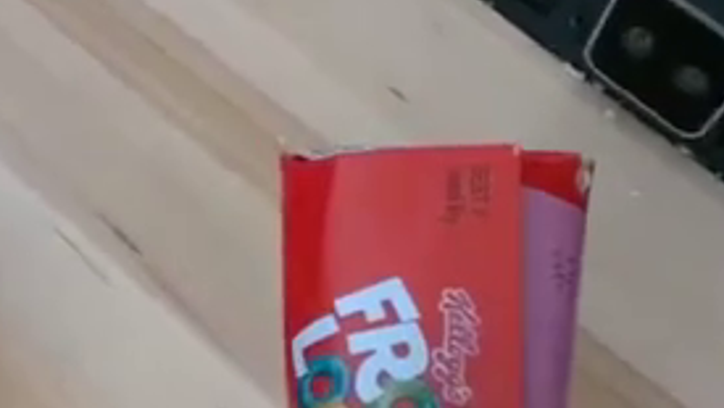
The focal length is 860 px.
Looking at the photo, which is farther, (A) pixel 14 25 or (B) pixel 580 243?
(A) pixel 14 25

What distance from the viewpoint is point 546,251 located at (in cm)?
8.9

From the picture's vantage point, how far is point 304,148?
0.269 m

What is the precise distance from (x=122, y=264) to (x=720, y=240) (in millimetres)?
179

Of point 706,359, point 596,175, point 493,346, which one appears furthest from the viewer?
point 596,175

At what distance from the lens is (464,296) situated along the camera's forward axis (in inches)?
3.35

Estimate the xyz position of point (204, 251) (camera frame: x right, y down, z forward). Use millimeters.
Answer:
(-48, 15, 256)

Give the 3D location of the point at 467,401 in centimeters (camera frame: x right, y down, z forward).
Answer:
(1.0, 1.9, 8.2)

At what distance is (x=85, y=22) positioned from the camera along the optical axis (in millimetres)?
285

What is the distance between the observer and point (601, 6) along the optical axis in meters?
0.251

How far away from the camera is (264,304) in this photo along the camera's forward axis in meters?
0.250

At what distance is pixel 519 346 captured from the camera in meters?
0.084

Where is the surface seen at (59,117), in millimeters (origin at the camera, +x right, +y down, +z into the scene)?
(-96, -27, 273)

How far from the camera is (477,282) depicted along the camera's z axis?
0.085 m

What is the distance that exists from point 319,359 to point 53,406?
0.585 ft

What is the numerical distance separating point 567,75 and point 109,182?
0.484 ft

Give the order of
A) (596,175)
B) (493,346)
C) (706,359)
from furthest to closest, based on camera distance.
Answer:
(596,175) → (706,359) → (493,346)

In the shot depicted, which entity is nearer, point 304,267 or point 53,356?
point 304,267

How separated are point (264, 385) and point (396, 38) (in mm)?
119

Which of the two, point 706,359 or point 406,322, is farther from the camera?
point 706,359

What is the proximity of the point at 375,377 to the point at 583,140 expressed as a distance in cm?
20.1

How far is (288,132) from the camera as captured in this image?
0.889 ft

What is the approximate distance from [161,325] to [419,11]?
13.0 cm
